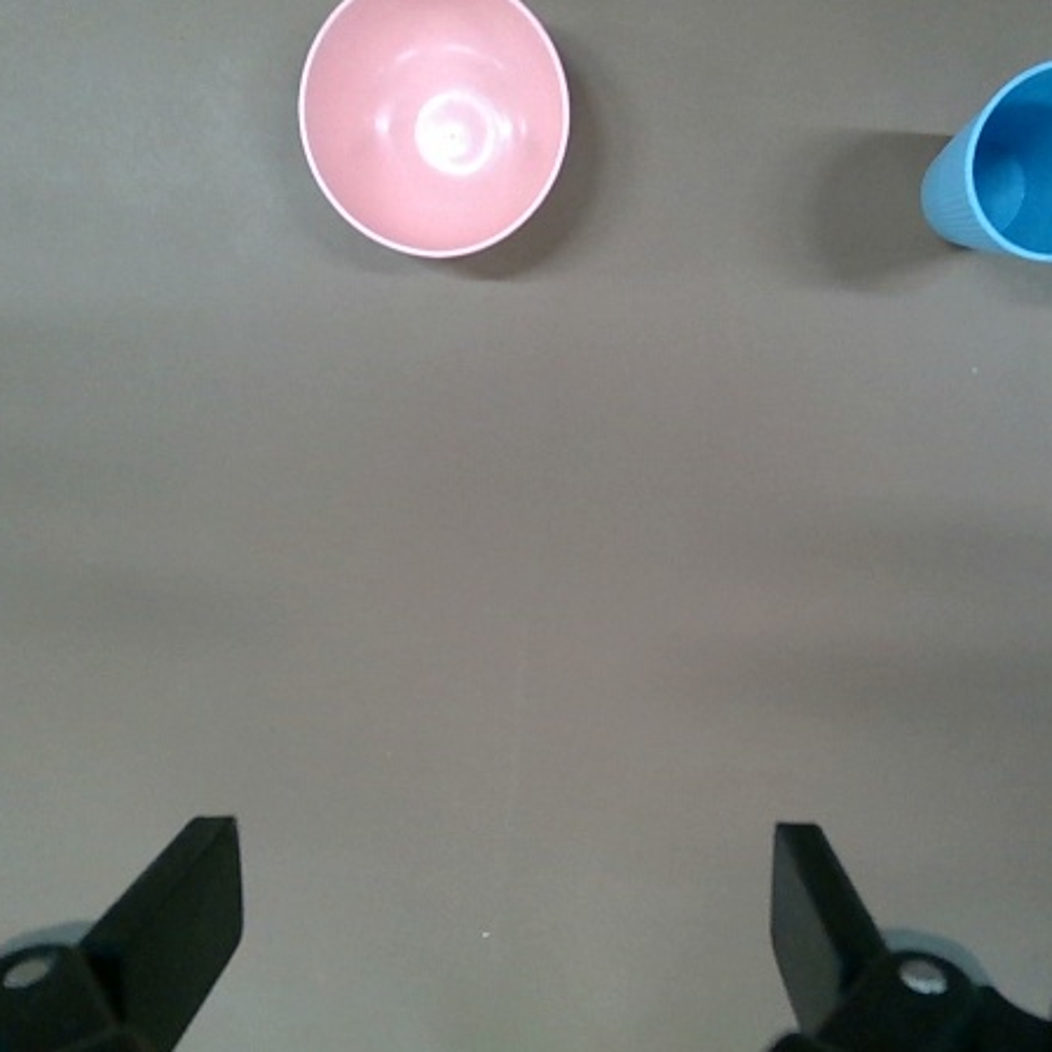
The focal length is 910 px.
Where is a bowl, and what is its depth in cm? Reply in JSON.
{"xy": [432, 87], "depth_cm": 48.3}
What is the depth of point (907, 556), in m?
0.539
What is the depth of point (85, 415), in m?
0.547
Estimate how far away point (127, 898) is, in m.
0.122
